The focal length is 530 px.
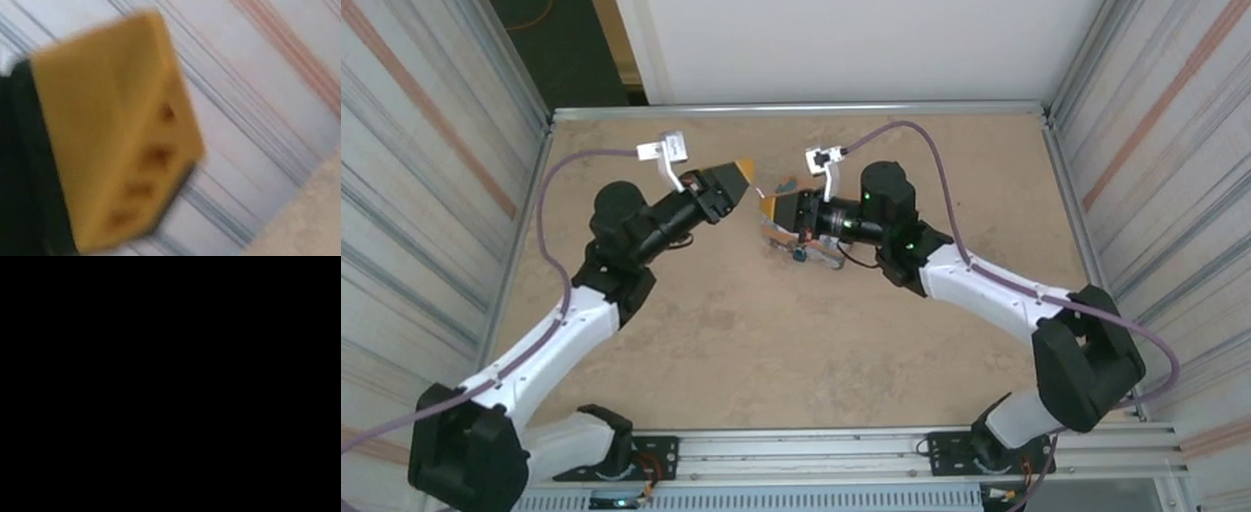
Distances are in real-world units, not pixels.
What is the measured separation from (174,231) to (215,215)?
5.9 cm

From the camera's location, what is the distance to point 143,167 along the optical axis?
4.76 inches

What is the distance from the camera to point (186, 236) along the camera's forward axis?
2.274ft

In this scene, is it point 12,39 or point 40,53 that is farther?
point 12,39

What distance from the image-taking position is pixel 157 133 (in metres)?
0.113

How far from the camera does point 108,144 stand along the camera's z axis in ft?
0.398

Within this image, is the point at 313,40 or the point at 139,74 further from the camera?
the point at 313,40

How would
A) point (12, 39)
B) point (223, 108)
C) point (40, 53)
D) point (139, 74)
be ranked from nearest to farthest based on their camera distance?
point (139, 74) < point (40, 53) < point (12, 39) < point (223, 108)

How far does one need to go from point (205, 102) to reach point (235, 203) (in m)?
0.143

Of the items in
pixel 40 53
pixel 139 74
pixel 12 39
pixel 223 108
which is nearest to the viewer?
pixel 139 74

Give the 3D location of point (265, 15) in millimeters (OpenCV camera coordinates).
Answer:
(120, -139, 667)

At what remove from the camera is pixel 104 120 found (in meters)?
0.123

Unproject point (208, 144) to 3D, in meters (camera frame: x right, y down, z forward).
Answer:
(0.050, 0.022, 0.679)

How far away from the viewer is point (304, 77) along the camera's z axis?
69.0 cm

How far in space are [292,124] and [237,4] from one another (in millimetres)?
170

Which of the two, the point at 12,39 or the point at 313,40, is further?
the point at 313,40

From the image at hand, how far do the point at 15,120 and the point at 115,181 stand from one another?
58 mm

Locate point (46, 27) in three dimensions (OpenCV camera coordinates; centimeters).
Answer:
(-13.7, -11.0, 61.8)

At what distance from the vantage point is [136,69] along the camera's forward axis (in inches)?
4.35

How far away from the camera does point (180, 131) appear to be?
0.116 meters

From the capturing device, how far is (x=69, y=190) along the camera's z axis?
139mm

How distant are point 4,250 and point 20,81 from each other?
0.163 feet

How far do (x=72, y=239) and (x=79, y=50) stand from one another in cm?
4.9
